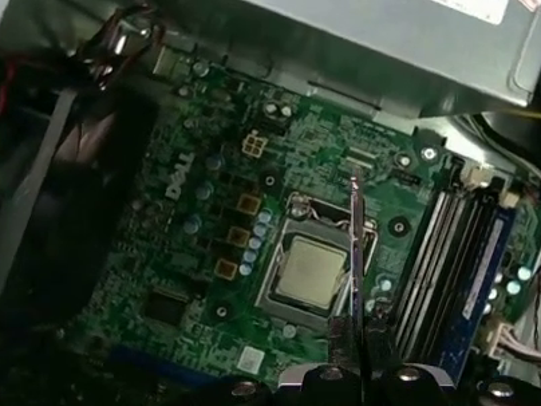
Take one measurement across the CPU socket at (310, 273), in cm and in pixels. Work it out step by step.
True size ≈ 5.7 cm
Opposite edges: (294, 324), (327, 223)
Size in pixels = √((327 - 294)² + (324 - 223)²) = 106 px
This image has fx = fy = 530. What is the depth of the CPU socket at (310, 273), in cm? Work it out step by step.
Depth = focal length × true size / size in pixels = 530 × 5.7 / 106 = 28.5 cm
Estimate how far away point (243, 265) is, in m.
0.279
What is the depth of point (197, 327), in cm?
28.5
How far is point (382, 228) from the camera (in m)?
0.293
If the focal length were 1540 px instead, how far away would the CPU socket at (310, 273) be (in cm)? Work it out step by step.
Depth = focal length × true size / size in pixels = 1540 × 5.7 / 106 = 82.8 cm
